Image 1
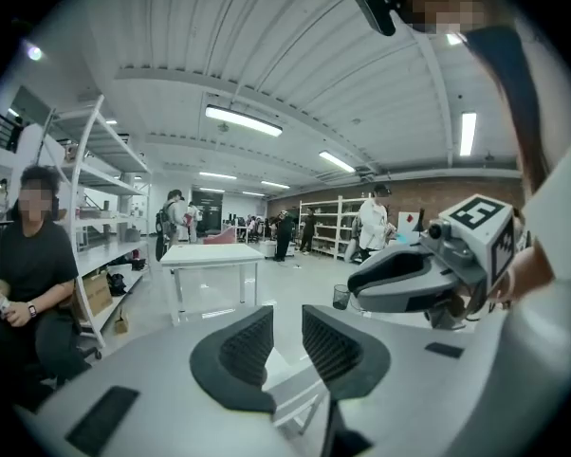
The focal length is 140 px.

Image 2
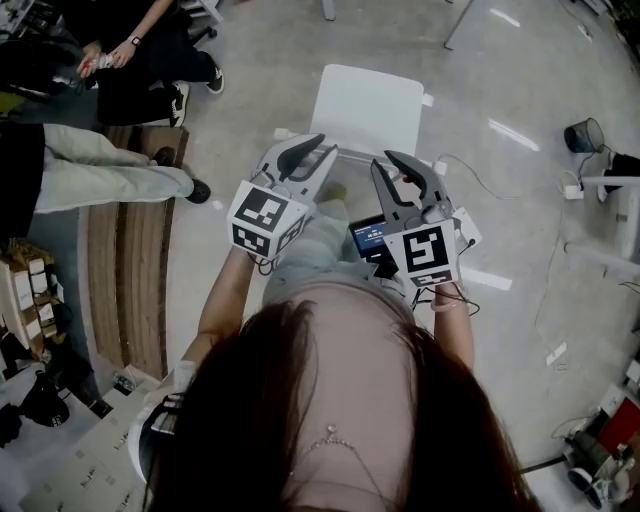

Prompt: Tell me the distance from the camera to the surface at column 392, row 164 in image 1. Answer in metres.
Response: 3.24 m

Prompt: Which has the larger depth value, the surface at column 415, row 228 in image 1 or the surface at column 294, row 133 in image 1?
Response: The surface at column 294, row 133 in image 1

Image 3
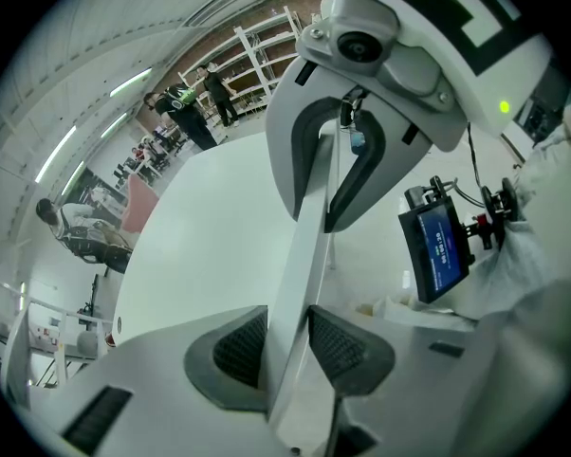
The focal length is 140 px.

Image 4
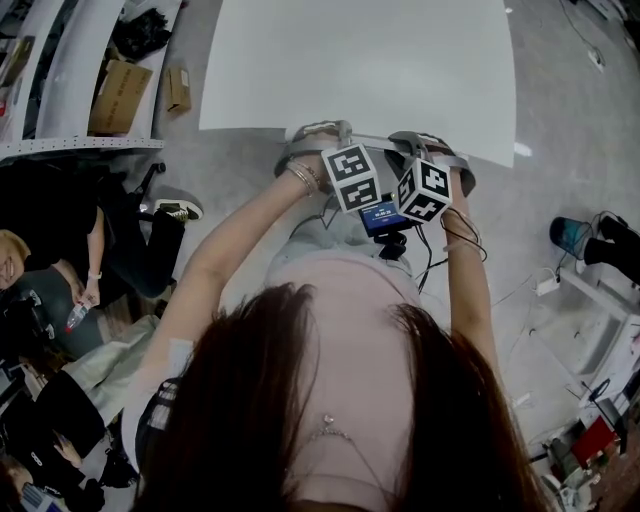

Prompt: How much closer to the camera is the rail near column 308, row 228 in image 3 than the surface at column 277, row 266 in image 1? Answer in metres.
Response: 3.20 m

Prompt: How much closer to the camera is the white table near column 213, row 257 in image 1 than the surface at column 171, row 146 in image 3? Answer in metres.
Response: 2.91 m

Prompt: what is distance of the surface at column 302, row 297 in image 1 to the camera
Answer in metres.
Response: 1.95 m

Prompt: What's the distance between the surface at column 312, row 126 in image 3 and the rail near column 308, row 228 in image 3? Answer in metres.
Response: 0.08 m

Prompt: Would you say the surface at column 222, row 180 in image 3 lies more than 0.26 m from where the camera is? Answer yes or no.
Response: Yes

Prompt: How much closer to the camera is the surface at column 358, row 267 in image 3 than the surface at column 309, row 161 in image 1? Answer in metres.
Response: 3.16 m

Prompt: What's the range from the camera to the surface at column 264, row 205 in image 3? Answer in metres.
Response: 0.25 m

